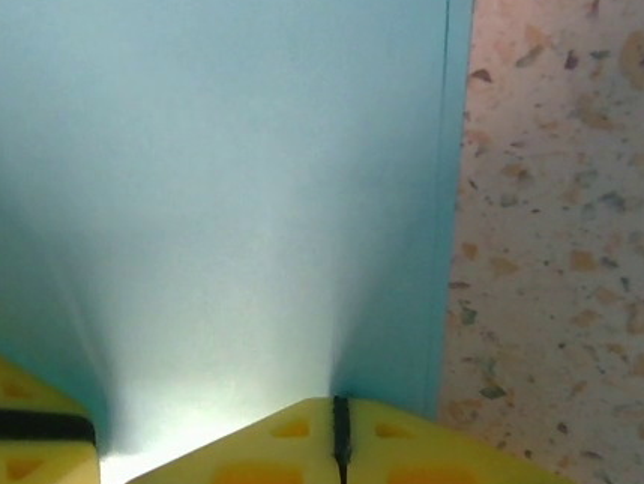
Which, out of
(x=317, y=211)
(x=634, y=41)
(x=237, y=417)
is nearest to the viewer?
(x=634, y=41)

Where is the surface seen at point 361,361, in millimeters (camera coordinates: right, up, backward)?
(6, -18, -88)

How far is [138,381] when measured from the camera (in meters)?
0.110

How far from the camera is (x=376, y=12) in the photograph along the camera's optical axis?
69mm

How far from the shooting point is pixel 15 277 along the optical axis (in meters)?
0.114

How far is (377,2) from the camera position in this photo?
6.8 cm

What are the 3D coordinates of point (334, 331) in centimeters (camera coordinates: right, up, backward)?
(0.2, -1.3, -8.8)

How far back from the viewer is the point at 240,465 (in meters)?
0.072

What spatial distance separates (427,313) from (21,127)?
0.242ft

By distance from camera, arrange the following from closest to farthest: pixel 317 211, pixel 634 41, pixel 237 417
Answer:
pixel 634 41 → pixel 317 211 → pixel 237 417

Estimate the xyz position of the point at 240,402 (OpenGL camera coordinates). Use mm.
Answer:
(-14, -27, -102)

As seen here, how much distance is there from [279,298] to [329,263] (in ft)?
0.035

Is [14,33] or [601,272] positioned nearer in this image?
[601,272]

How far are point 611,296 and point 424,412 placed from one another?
3.2 cm

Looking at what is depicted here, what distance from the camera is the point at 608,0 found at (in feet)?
0.191

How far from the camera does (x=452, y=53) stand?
67mm

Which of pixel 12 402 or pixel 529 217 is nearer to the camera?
pixel 529 217

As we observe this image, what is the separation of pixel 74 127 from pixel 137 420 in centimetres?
5.6

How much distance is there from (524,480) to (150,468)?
7.9 centimetres

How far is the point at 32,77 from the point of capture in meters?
0.095

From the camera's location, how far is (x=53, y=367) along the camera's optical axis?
0.120 metres

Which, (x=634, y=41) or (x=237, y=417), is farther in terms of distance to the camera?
(x=237, y=417)

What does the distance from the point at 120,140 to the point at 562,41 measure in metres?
0.065
